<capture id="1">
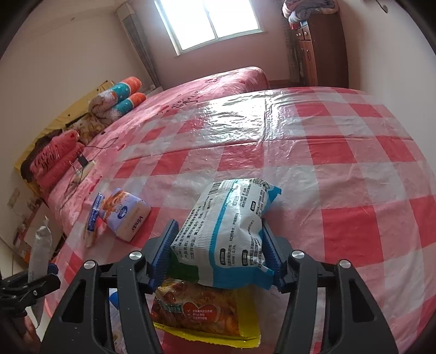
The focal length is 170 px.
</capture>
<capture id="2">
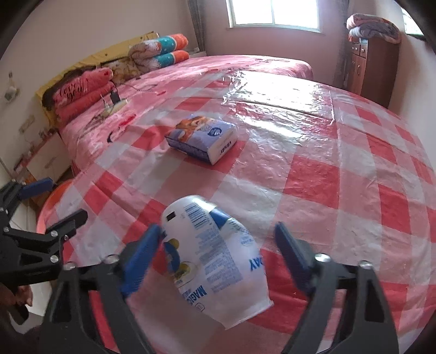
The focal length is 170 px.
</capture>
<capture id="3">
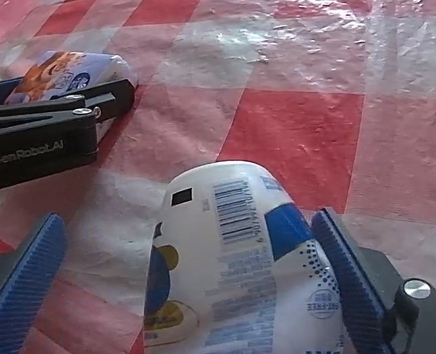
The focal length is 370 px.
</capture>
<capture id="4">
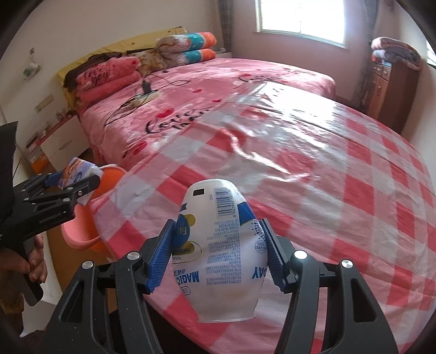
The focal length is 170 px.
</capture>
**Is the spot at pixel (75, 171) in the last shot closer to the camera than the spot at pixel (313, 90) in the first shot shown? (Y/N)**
Y

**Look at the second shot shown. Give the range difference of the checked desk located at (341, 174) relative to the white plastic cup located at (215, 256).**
0.050 metres

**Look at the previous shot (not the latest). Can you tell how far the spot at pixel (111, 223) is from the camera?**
0.154 metres

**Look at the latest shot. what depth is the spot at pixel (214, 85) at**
0.789 metres

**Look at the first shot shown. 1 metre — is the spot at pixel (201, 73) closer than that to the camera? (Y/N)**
N

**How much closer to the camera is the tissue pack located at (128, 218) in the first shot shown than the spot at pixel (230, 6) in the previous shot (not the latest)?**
0.051 metres

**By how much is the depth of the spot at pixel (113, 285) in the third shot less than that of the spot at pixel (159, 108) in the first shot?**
0.831 metres

